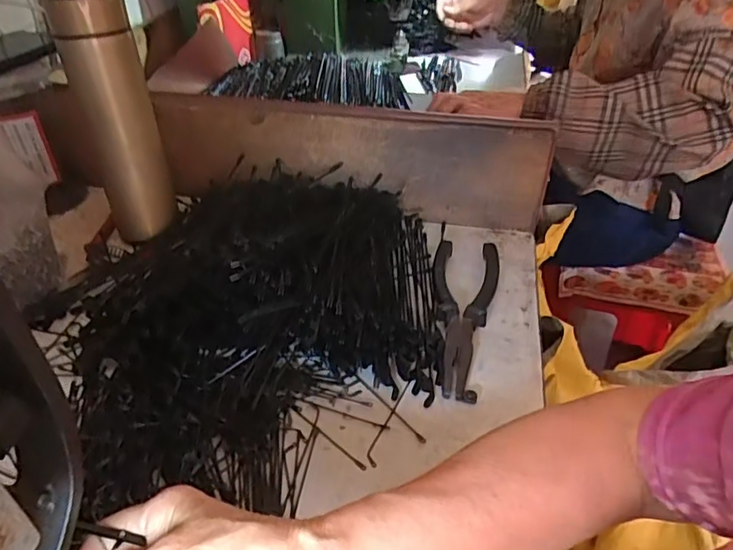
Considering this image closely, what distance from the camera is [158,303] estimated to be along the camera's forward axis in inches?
17.29

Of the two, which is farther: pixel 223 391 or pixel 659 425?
pixel 223 391

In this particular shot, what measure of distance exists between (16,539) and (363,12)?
97.0 cm

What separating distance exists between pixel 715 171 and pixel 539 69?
1.249 feet

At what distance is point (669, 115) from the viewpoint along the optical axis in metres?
0.621

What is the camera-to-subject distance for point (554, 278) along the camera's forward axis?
0.959m

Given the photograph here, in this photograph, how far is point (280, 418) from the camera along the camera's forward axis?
388 millimetres

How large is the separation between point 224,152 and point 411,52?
0.537 meters

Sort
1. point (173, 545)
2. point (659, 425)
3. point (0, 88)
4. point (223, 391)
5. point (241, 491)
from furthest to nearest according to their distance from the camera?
point (0, 88) > point (223, 391) > point (241, 491) > point (659, 425) > point (173, 545)

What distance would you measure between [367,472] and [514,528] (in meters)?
0.119

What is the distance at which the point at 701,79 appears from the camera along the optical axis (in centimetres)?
58.8

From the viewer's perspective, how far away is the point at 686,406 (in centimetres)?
27.9

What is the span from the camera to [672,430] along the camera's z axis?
277 millimetres

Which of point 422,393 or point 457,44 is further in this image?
point 457,44

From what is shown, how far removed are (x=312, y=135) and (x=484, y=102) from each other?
0.220 metres

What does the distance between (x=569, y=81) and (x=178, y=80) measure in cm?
54.7

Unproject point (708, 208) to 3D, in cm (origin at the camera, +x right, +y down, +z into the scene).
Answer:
(54.3, -10.6, 87.8)

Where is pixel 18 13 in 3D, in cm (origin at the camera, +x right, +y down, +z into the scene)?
(-36.1, -27.1, 57.4)

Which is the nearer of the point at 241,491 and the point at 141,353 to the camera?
the point at 241,491

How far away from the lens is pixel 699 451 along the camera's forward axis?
26.1cm

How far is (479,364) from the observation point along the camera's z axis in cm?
43.0

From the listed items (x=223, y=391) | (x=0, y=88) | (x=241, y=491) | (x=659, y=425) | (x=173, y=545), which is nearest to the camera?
(x=173, y=545)

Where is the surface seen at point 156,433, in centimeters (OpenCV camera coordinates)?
(-13.9, 10.5, 36.8)
